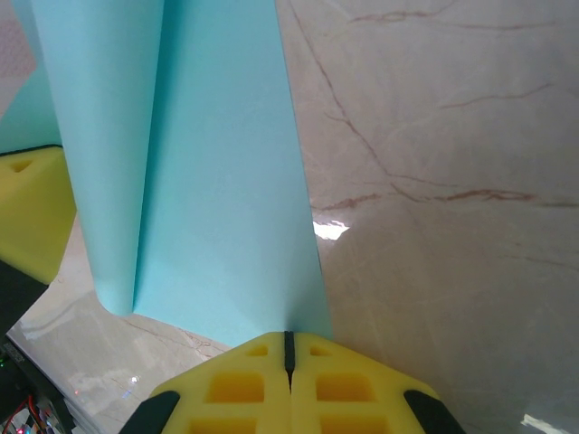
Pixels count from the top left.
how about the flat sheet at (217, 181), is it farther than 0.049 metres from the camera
Yes.
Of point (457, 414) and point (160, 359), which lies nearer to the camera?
point (457, 414)
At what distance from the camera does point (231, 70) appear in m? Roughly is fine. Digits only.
0.07
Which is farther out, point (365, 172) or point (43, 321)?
point (43, 321)
